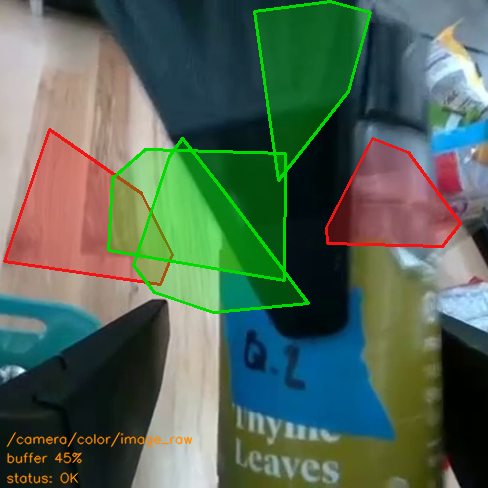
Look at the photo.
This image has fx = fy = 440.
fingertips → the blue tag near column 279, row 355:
3.8 centimetres
